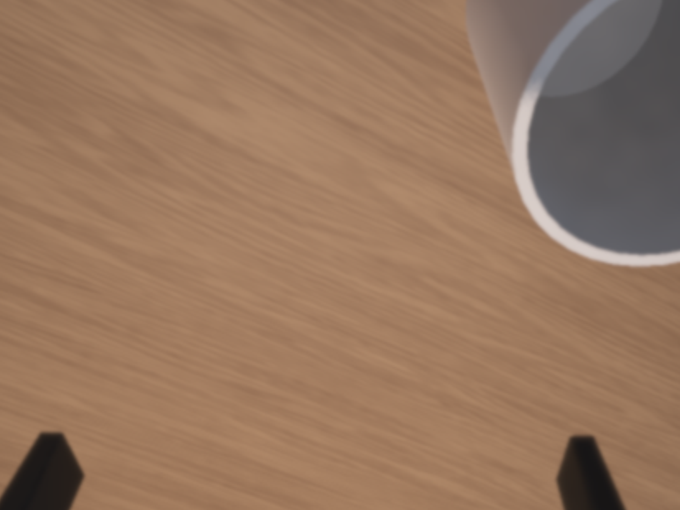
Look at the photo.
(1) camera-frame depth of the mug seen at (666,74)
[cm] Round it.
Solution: 20 cm
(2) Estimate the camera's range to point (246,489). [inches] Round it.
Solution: 15 in
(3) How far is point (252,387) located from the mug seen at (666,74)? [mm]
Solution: 245 mm
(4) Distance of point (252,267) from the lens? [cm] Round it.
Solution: 29 cm
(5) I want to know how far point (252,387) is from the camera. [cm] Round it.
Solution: 34 cm
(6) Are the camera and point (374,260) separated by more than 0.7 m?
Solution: no
